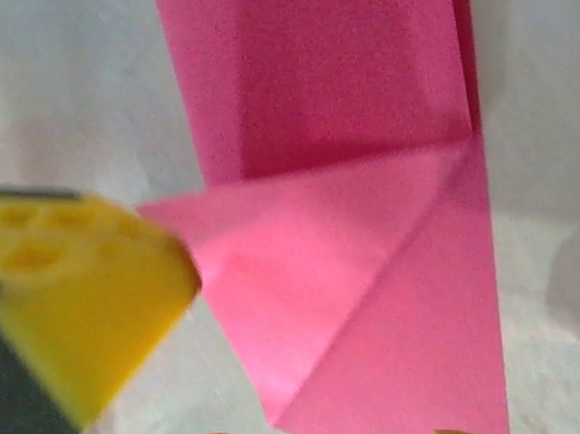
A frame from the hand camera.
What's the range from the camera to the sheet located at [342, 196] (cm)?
approx. 13.4 centimeters
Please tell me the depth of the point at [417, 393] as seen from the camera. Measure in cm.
approx. 13.3 centimeters
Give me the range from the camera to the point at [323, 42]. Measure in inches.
approx. 5.0 inches
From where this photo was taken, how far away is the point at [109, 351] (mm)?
approx. 110 millimeters
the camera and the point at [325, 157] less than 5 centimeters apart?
no
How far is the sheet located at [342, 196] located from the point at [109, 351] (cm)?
approx. 6.3 centimeters
